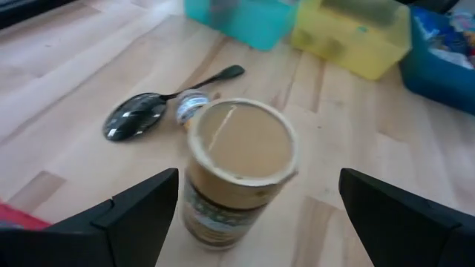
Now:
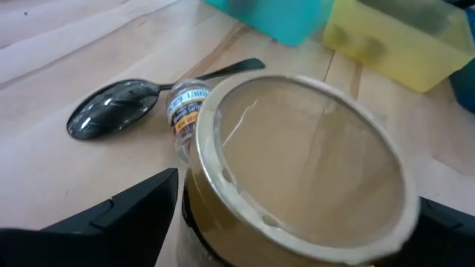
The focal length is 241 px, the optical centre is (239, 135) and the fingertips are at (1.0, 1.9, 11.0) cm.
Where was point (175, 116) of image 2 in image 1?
[183, 118]
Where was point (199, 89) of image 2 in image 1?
[197, 97]
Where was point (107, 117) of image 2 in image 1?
[129, 125]
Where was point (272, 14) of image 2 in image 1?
[247, 26]
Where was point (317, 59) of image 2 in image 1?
[287, 60]
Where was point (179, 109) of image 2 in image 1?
[185, 113]
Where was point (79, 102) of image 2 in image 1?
[106, 115]
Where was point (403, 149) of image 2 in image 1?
[354, 127]
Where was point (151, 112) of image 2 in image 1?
[162, 117]
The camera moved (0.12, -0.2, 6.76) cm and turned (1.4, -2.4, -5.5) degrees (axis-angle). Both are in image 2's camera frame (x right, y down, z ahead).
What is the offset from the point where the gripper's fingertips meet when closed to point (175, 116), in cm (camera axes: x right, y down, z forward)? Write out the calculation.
Same point in image 1: (183, 118)
Lens distortion: small
Without the rotation = (183, 118) rotated by (-1.4, 2.4, 5.5) degrees = (195, 119)
Shift in x = 195 − 175 = 20 px
Pixels from centre = 195 − 239 = -44 px
Depth = (focal length × move right − pixels from centre × move ahead) ÷ shift = (241 × 0.12 − (-44) × 6.76) ÷ 20 = (28.92 − (-297.44)) ÷ 20 = 326.36 ÷ 20 = 16.3 cm
Right of the camera = (x − centre x) × depth ÷ focal length = (175 − 239) × 16.3 ÷ 241 = -4.3 cm
Down from the camera = (y − centre y) × depth ÷ focal length = (116 − 135) × 16.3 ÷ 241 = -1.3 cm
From the fingertips = (right, down, depth) − fingertips = (-4.3, -1.3, 16.3) − (1.0, 1.9, 11.0) = (-5.3, -3.2, 5.3) cm
Between the fingers? no
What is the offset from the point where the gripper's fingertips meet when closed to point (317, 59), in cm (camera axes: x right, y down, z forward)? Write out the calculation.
Same point in image 1: (287, 60)
Lens distortion: small
Without the rotation = (287, 60) rotated by (-1.4, 2.4, 5.5) degrees = (304, 71)
Shift in x = 304 − 317 = -13 px
Pixels from centre = 304 − 239 = 65 px
Depth = (focal length × move right − pixels from centre × move ahead) ÷ shift = (241 × 0.12 − 65 × 6.76) ÷ (-13) = (28.92 − 439.4) ÷ (-13) = -410.48 ÷ (-13) = 31.6 cm
Right of the camera = (x − centre x) × depth ÷ focal length = (317 − 239) × 31.6 ÷ 241 = 10.2 cm
Down from the camera = (y − centre y) × depth ÷ focal length = (59 − 135) × 31.6 ÷ 241 = -10.0 cm
From the fingertips = (right, down, depth) − fingertips = (10.2, -10.0, 31.6) − (1.0, 1.9, 11.0) = (9.2, -11.9, 20.6) cm
Between the fingers? no
